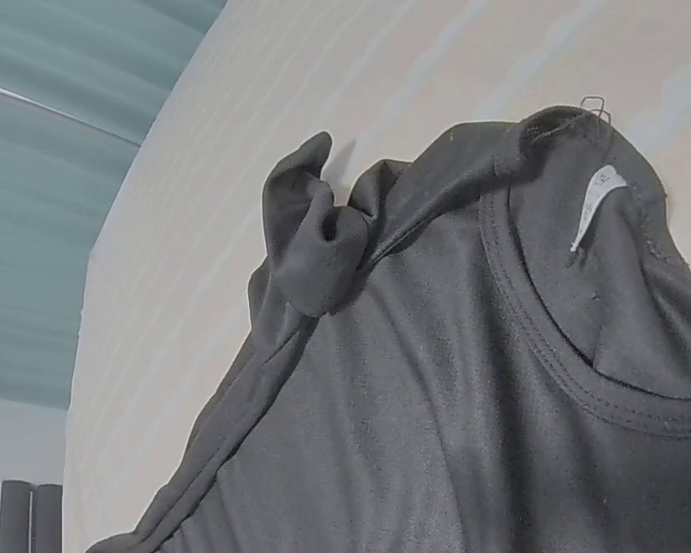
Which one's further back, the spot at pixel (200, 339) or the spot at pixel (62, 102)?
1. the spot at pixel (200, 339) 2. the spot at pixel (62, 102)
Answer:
2.
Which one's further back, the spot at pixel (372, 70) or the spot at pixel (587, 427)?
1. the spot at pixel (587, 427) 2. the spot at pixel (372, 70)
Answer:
2.
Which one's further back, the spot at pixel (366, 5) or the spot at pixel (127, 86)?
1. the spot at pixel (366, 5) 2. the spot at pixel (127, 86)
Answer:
2.
